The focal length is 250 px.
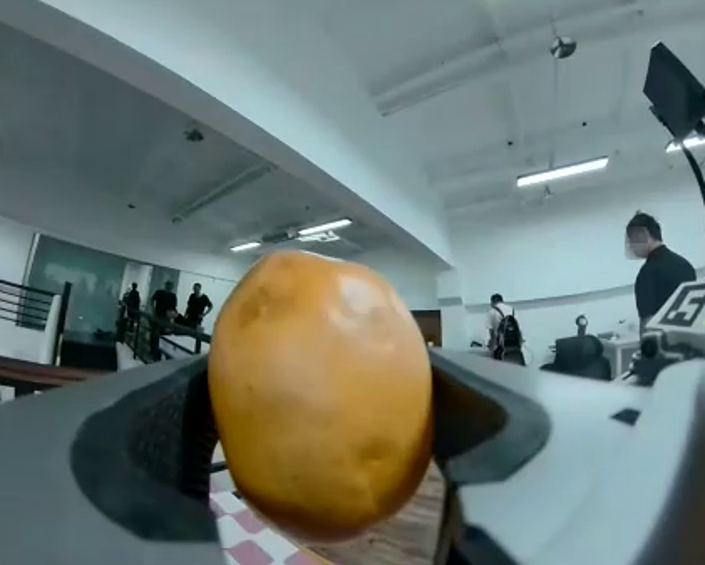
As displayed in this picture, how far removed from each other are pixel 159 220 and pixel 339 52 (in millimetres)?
5583

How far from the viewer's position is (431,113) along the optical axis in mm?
2505

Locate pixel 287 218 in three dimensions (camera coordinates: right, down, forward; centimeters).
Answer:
(-142.0, -137.2, 525.3)

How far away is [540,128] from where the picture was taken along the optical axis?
2.557m

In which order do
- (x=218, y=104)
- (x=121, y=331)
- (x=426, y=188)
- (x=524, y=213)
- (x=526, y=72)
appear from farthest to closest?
1. (x=121, y=331)
2. (x=524, y=213)
3. (x=426, y=188)
4. (x=526, y=72)
5. (x=218, y=104)

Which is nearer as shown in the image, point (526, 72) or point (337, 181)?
point (337, 181)

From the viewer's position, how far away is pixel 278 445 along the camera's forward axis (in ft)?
0.255

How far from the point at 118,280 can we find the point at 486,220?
8.060 meters

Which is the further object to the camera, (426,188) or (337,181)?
(426,188)

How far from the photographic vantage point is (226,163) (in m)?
3.256

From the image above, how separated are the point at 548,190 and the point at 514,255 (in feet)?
3.927

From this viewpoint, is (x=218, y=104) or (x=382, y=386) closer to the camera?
(x=382, y=386)

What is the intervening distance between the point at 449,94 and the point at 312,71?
1.667 metres

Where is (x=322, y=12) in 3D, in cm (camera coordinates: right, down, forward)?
(-17.8, -225.7, 138.3)

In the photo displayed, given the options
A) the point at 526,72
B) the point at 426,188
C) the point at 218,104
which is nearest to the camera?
the point at 218,104

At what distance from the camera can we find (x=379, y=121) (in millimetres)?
2333

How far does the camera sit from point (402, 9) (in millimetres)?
1381

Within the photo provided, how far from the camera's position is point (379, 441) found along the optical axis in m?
0.082

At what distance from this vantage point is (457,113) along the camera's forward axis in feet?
8.172

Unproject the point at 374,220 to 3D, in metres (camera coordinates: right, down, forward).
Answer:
(0.209, -0.564, 2.284)

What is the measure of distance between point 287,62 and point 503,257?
169.43 inches

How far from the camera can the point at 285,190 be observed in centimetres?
404.8
